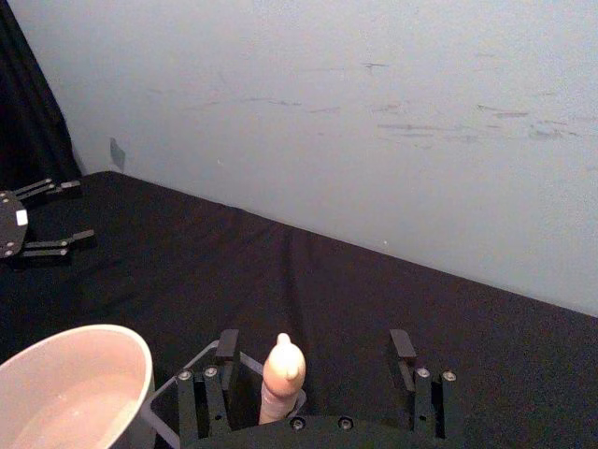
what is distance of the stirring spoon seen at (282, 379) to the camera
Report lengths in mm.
~142 mm
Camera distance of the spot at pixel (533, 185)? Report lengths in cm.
~32.4 cm
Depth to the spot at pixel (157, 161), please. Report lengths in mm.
~698 mm
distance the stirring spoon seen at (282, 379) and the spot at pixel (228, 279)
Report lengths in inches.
~12.2 in
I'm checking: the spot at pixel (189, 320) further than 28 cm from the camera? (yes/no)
yes
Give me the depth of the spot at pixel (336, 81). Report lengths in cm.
~39.2 cm
